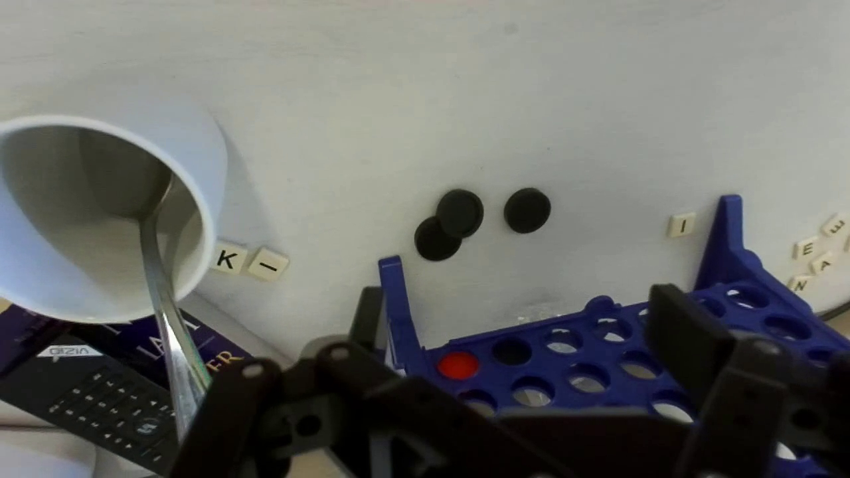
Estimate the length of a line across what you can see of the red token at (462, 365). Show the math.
Physical size ≈ 2.6 cm
Endpoints: (437, 365), (479, 365)
Size in the image = 479 - 437 = 42 px
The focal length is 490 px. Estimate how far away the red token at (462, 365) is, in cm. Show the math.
Depth = focal length * physical size / size in the image = 490 * 2.6 / 42 = 30.3 cm
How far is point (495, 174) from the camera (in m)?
0.309
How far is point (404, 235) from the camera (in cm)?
31.6
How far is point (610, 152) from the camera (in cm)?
32.1
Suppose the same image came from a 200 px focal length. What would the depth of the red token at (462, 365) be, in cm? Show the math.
Depth = focal length * physical size / size in the image = 200 * 2.6 / 42 = 12.4 cm
